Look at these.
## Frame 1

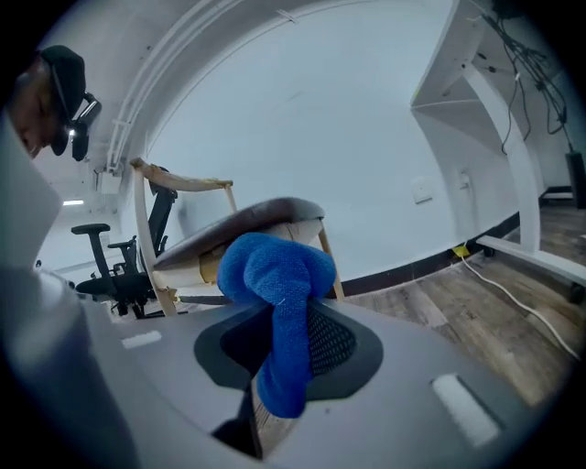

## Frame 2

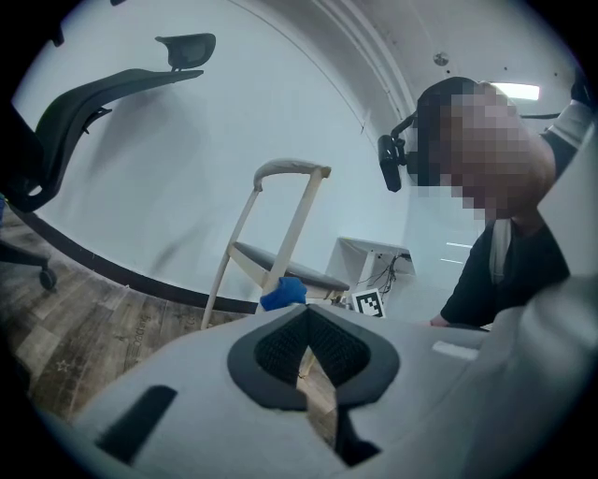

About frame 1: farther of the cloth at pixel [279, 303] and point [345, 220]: point [345, 220]
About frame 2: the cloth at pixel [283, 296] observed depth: 10.0 inches
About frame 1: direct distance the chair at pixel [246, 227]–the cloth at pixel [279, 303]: 2.4 inches
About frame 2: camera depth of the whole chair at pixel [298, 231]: 11.6 inches
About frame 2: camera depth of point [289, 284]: 10.4 inches
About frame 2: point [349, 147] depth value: 50.5 inches
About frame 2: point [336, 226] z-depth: 50.0 inches
